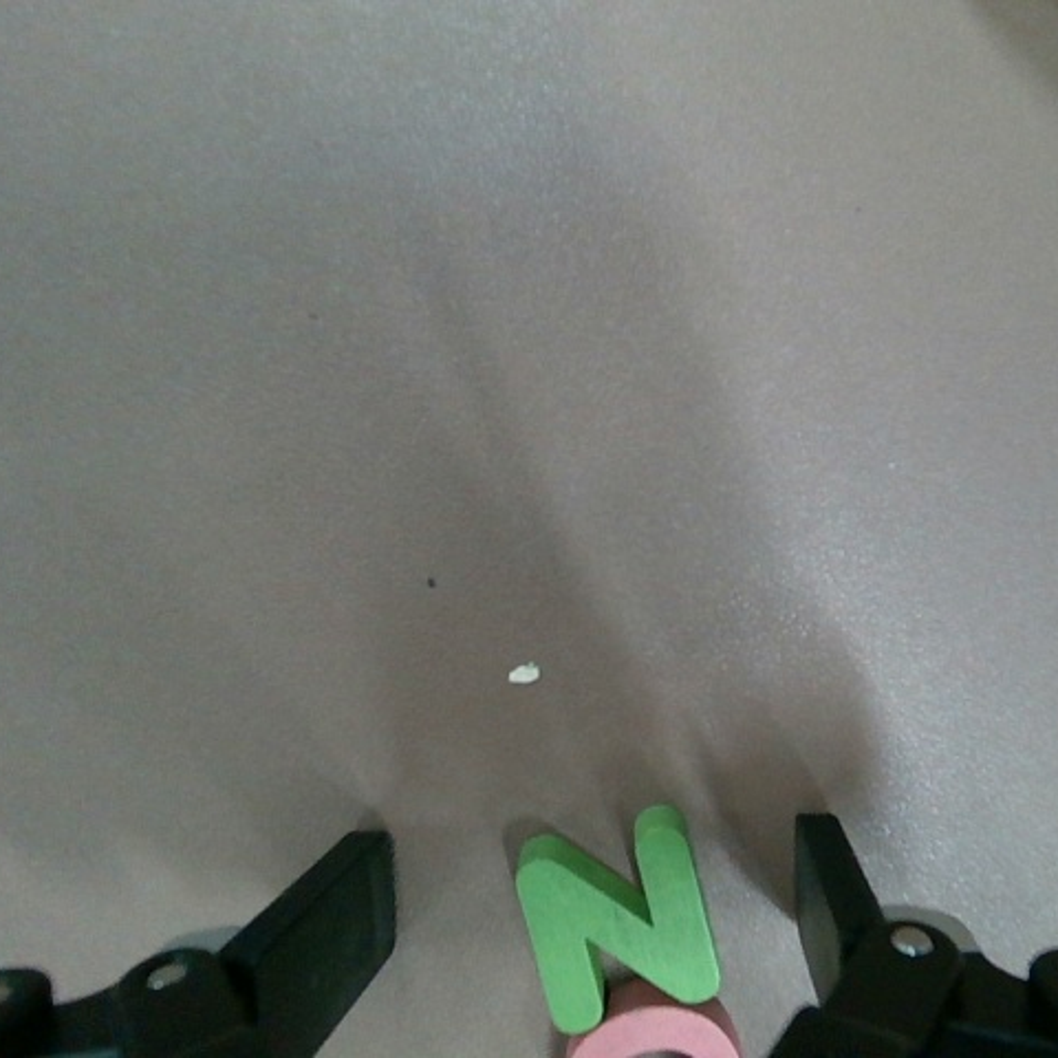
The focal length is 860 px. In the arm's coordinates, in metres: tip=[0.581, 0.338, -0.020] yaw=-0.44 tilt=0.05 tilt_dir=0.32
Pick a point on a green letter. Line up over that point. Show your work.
Green letter: at (585, 913)
Spot straight below the gripper: (590, 842)
Gap right in the image ≈ -0.001 m
Gap up in the image ≈ 0.000 m
Image right, in the arm's axes = (cos(yaw), sin(yaw)) = (cos(-0.44), sin(-0.44)) = (0.905, -0.426)
Image up, in the arm's axes = (-sin(yaw), cos(yaw)) = (0.426, 0.905)
Move = gap right × image right + gap up × image up = -0.001 × (0.905, -0.426) + 0.000 × (0.426, 0.905) = (-0.001, 0.000) m
Goal = tip + move = (0.581, 0.338) + (-0.001, 0.000) = (0.580, 0.338) m
Distance to move = √((-0.001)² + 0.000²) = 0.001 m
Lined up before the move (within 0.02 m)? 0.001 < 0.02, so yes
